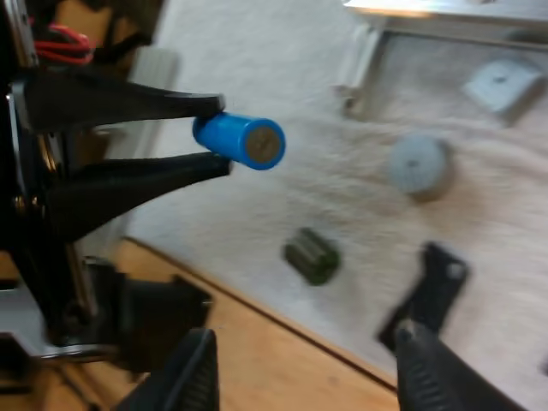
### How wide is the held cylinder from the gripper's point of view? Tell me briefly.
roughly 1.7 cm

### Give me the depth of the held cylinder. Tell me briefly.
Looks like 18.9 cm.

